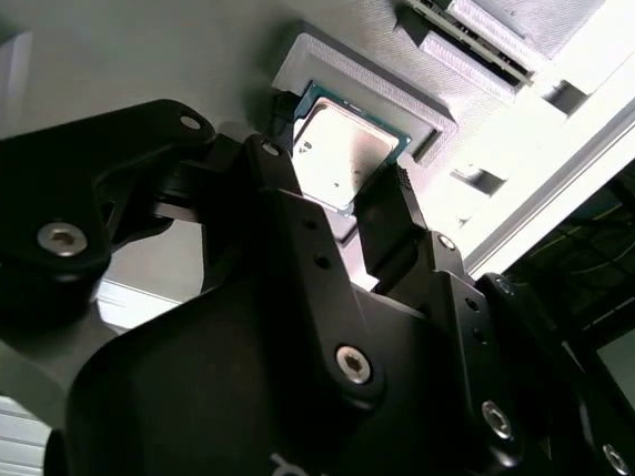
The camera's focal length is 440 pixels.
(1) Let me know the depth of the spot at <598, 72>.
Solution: 15.0 centimeters
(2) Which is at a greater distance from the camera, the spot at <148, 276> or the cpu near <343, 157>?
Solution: the spot at <148, 276>
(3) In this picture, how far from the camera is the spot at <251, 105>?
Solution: 14.4 centimeters
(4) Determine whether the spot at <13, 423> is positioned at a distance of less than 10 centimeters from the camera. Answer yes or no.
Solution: no
